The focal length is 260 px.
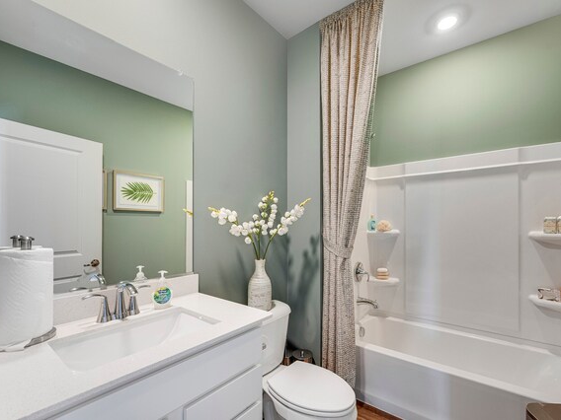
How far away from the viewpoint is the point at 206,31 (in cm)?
153

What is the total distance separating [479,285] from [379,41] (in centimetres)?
190

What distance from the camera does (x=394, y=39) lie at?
205 centimetres

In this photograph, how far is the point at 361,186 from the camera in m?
1.64

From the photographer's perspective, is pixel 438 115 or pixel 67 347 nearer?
pixel 67 347

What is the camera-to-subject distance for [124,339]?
40.8 inches

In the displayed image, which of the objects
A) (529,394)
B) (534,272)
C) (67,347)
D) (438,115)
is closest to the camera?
(67,347)

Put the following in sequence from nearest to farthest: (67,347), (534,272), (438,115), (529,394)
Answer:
1. (67,347)
2. (529,394)
3. (534,272)
4. (438,115)

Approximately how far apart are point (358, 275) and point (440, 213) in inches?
34.0

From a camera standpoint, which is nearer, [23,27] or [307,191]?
[23,27]

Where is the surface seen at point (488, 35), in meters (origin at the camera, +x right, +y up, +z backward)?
(1.61, 1.35, -1.96)

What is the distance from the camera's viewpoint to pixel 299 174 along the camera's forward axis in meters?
1.97

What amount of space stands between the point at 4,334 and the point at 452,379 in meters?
1.99

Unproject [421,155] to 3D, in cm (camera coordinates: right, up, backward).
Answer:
(126, 49, -227)

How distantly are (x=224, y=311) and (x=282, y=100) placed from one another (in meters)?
1.60

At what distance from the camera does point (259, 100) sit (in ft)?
6.08

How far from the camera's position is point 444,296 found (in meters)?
2.09

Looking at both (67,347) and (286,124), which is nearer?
(67,347)

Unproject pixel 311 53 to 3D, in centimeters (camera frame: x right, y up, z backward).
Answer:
(24, 117, -194)

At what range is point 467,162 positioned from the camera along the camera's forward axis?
6.62ft

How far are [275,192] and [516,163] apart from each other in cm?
177

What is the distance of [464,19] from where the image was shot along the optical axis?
180 cm

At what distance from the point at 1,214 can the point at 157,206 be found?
20.2 inches
